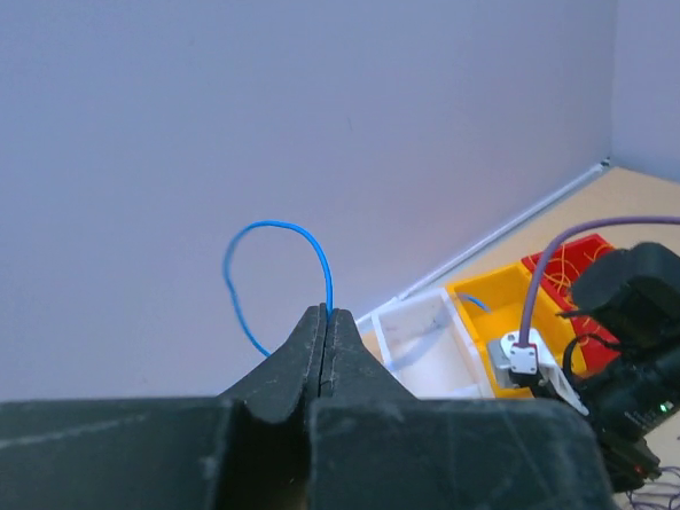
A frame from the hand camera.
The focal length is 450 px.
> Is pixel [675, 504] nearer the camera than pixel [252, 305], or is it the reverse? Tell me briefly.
Of pixel [675, 504] and pixel [252, 305], the camera is closer to pixel [675, 504].
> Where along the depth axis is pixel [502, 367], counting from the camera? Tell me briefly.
In this image, the depth of pixel [502, 367] is roughly 343 mm.
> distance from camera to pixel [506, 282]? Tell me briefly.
The estimated depth of pixel [506, 282] from the camera is 669 mm.
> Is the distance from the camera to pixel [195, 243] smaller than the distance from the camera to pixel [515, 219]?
Yes
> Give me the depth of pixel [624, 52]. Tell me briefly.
From the viewpoint of this photo, pixel [624, 52] is 787 mm away.
